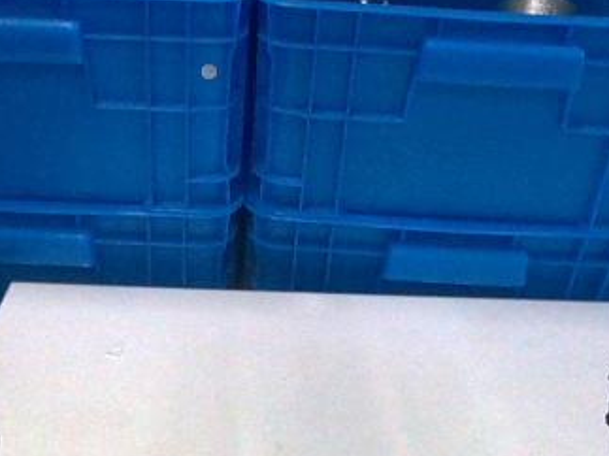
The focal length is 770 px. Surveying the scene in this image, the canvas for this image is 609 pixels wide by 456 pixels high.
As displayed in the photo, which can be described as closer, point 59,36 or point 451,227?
point 59,36

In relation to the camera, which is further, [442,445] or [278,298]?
[278,298]

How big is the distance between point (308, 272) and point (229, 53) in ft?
0.60

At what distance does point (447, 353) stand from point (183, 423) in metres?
0.18

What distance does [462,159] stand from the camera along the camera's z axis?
0.54 metres

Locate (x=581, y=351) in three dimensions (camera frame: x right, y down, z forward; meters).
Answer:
(0.187, 0.084, 0.535)

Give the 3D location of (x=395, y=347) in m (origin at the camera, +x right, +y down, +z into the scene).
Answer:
(0.060, 0.080, 0.520)

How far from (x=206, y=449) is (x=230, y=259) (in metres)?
0.19

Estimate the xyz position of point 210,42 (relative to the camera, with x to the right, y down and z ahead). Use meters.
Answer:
(-0.060, -0.119, 0.481)

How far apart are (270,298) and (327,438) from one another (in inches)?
5.27

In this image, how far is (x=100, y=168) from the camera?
1.714 feet

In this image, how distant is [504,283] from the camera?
0.58 m

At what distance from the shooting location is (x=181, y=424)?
44.3cm

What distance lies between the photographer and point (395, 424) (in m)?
0.46

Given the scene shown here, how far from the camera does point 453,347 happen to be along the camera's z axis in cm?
52.5

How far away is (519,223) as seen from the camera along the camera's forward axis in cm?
57.1

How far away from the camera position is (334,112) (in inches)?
20.40

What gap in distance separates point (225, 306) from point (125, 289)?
0.245 feet

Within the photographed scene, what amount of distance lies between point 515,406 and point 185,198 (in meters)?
0.26

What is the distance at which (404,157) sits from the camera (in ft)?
1.76
